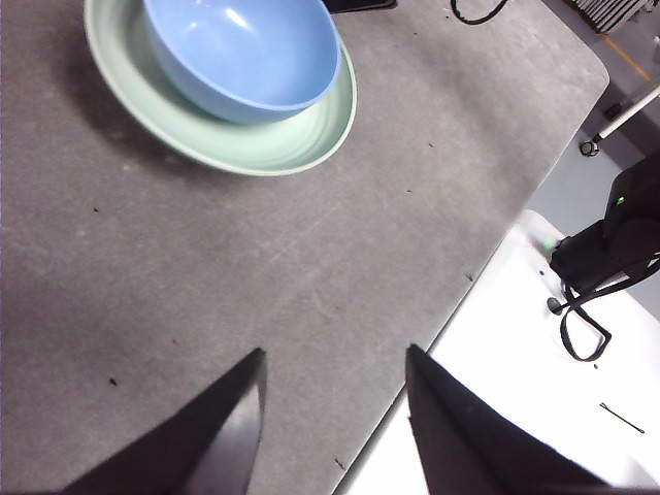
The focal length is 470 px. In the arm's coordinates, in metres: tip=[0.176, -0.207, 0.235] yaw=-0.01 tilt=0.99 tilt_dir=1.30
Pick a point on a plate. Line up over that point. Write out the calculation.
Plate: pixel (258, 144)
Spot straight below the gripper: (215, 474)
Error right in the image ≈ -0.002 m
Error up in the image ≈ 0.261 m
Image right, in the arm's axes = (cos(yaw), sin(yaw)) = (cos(-0.01), sin(-0.01)) = (1.000, -0.010)
Image up, in the arm's axes = (-sin(yaw), cos(yaw)) = (0.010, 1.000)
Move = error right × image right + error up × image up = -0.002 × (1.000, -0.010) + 0.261 × (0.010, 1.000) = (0.001, 0.261) m
New position = tip + move = (0.176, -0.207) + (0.001, 0.261) = (0.177, 0.054) m
Distance to move = √(0.001² + 0.261²) = 0.261 m
Already lined up (within 0.02 m)? 0.261 ≥ 0.02, so no
